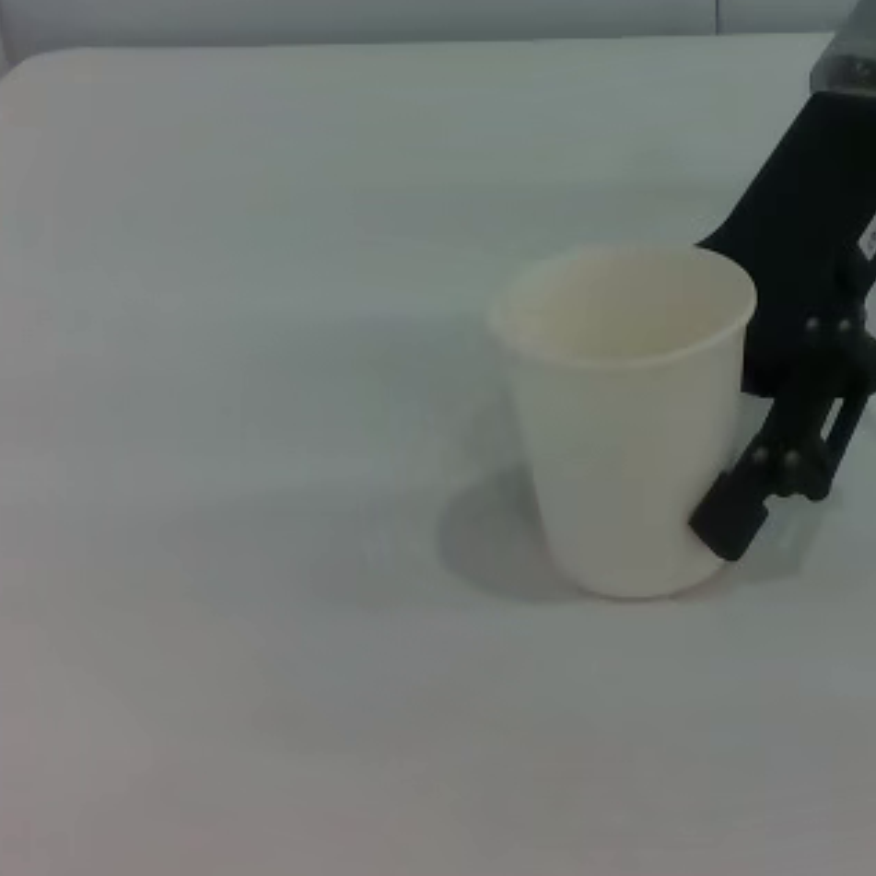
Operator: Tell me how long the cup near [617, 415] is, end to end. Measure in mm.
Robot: around 98 millimetres
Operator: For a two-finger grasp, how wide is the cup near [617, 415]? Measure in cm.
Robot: Roughly 5.9 centimetres.
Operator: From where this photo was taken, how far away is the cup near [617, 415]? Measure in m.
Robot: It's about 0.429 metres away.
